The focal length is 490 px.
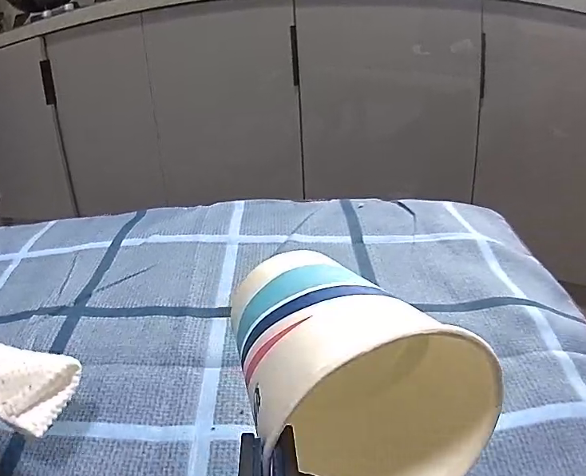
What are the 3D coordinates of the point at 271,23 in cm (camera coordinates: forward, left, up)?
(111.2, 4.3, 52.0)

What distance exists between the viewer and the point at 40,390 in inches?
8.17

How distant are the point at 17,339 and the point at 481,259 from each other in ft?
1.171

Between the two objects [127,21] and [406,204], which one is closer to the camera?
[406,204]

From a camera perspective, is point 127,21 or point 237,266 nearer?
point 237,266

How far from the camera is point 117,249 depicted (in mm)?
409

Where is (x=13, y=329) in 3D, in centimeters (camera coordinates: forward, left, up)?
(31.2, 20.1, -6.0)

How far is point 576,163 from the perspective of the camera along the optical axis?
1.000 meters

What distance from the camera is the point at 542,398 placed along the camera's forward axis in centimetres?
23.5

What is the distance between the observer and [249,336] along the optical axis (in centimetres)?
14.6

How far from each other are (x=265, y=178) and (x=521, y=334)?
1064mm

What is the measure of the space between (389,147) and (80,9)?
0.953 meters

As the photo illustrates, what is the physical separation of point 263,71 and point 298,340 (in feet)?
3.752

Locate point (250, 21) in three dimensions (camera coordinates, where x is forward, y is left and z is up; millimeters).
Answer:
(1125, 95, 535)

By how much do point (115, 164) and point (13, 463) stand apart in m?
1.350

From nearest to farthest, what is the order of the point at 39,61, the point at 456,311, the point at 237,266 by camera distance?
the point at 456,311 < the point at 237,266 < the point at 39,61

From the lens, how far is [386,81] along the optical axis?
42.74 inches

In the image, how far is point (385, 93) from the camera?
1.099m

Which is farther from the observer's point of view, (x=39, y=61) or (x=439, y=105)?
(x=39, y=61)

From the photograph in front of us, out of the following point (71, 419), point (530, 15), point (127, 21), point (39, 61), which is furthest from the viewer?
point (39, 61)

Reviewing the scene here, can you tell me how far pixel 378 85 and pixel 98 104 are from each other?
2.685 feet

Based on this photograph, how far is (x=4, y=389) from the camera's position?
0.210 meters

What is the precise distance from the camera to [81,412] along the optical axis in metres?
0.243
